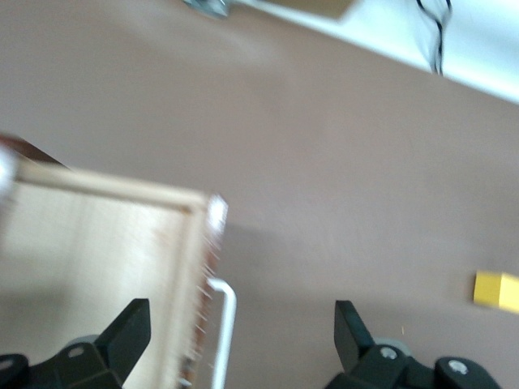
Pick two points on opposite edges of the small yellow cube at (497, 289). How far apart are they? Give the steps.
Actual size: about 5.9 cm
Edges: (495, 306), (500, 273)
Size in pixels = sqrt((500 - 495)^2 + (306 - 273)^2) = 33 px
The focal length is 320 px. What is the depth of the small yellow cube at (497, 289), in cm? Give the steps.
Depth = focal length * actual size / size in pixels = 320 * 5.9 / 33 = 57.2 cm
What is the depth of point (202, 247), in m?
0.29
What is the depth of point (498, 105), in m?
0.64
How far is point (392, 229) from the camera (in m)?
0.54
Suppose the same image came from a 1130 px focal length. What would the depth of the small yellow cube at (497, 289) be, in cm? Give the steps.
Depth = focal length * actual size / size in pixels = 1130 * 5.9 / 33 = 202.0 cm
